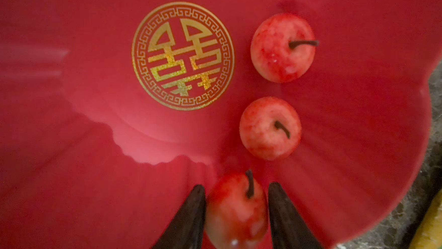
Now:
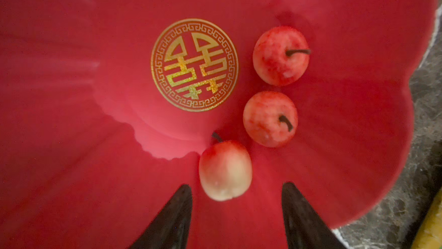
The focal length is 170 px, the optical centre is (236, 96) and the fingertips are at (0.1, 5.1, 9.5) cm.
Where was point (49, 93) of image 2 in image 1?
[7, 86]
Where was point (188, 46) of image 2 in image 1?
[176, 35]
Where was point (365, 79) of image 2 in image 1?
[379, 76]
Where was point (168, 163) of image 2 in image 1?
[153, 169]
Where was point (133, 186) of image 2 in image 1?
[113, 193]
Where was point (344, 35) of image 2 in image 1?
[355, 26]
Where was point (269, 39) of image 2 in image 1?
[270, 27]
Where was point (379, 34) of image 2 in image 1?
[395, 27]
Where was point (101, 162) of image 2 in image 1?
[74, 166]
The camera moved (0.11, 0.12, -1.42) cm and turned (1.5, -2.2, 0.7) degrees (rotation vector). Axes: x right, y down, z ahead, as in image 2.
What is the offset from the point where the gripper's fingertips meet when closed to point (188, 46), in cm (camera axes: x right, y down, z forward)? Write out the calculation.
In image 1: (176, 35)
Lens distortion: small
Without the rotation = (176, 35) rotated by (-1.5, 2.2, -0.7) degrees = (183, 41)
Parallax in x = 183 - 188 = -5 px, too small to triangulate
Estimated depth: about 11.7 cm
Right of the camera: about -3.3 cm
Down from the camera: about -3.2 cm
From the fingertips = (right, down, depth) - fingertips = (-3.3, -3.2, 11.7) - (0.1, 5.1, 9.5) = (-3.4, -8.3, 2.2) cm
Between the fingers? no
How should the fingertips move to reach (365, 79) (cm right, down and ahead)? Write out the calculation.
In image 1: (379, 76)
Lens distortion: small
Without the rotation = (379, 76) rotated by (-1.5, 2.2, -0.7) degrees = (390, 78)
Parallax in x = 390 - 365 = 25 px
Pixels from centre = 390 - 236 = 154 px
Depth = (focal length * move right - pixels from centre * move ahead) / parallax = (170 * 0.11 - 154 * (-1.42)) / 25 = (18.7 - (-218.68)) / 25 = 237.38 / 25 = 9.5 cm
Right of the camera = (x - centre x) * depth / focal length = (365 - 236) * 9.5 / 170 = 7.2 cm
Down from the camera = (y - centre y) * depth / focal length = (79 - 96) * 9.5 / 170 = -0.9 cm
From the fingertips = (right, down, depth) - fingertips = (7.2, -0.9, 9.5) - (0.1, 5.1, 9.5) = (7.1, -6.0, 0.0) cm
Between the fingers? no
